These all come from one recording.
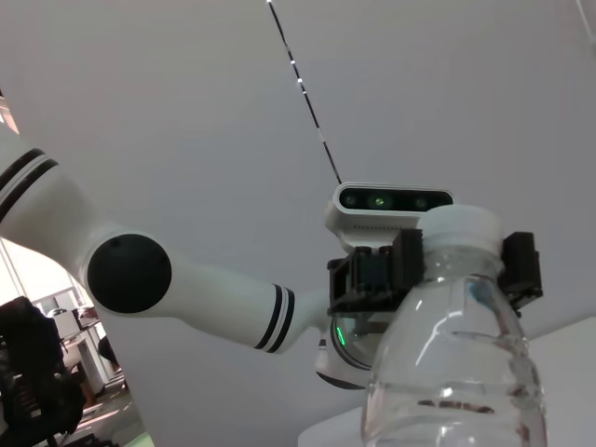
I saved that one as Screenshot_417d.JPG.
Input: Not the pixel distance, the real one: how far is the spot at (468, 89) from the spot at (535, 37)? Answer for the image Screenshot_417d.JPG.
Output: About 11.6cm.
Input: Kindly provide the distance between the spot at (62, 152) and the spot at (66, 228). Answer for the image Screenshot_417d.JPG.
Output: About 44.5cm.
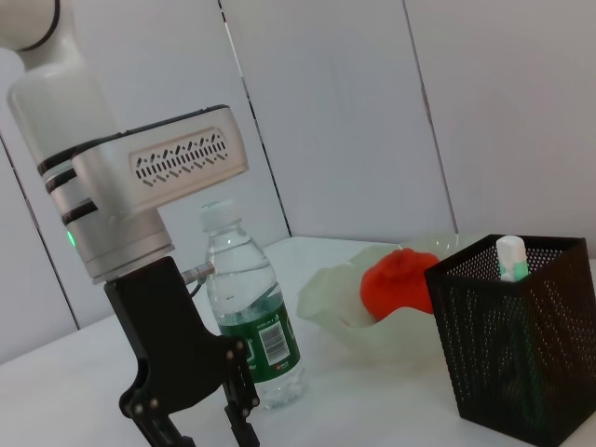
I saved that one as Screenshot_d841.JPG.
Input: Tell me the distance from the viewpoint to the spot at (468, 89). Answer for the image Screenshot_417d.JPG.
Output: About 80.9cm.
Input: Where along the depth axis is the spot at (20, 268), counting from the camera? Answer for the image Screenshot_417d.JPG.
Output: About 437.7cm.
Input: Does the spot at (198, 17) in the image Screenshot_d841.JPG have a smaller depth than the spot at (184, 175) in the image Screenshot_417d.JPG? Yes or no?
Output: No.
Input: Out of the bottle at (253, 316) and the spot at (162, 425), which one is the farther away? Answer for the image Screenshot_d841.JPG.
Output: The bottle at (253, 316).
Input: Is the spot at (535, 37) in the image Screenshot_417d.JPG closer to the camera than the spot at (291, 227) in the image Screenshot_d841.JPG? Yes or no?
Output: Yes.
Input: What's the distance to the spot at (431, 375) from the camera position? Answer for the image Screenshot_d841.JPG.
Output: About 45.6cm.
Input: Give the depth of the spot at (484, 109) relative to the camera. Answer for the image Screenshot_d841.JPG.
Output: About 64.4cm.
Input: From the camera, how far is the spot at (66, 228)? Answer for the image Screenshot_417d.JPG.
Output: About 40.3cm.
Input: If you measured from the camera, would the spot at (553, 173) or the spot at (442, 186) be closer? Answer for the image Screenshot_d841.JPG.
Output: The spot at (553, 173).
